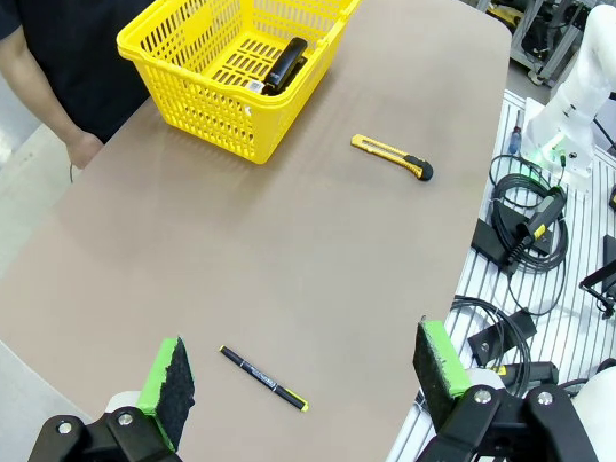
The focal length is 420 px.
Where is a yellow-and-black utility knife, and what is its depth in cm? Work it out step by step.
Location: (410, 162)
Opposite edges: (355, 135), (432, 175)
Apparent size = sqrt((432 - 355)^2 + (175 - 135)^2) = 87 px
Physical size: about 14.4 cm
Distance from the camera = focal length * physical size / apparent size = 420 * 14.4 / 87 = 69.5 cm
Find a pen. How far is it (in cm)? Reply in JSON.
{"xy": [268, 382], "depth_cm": 48.5}
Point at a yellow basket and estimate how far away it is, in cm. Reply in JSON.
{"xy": [212, 36], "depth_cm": 68.5}
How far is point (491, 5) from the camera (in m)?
2.071
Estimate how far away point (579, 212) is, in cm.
81.3
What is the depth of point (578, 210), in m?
0.817
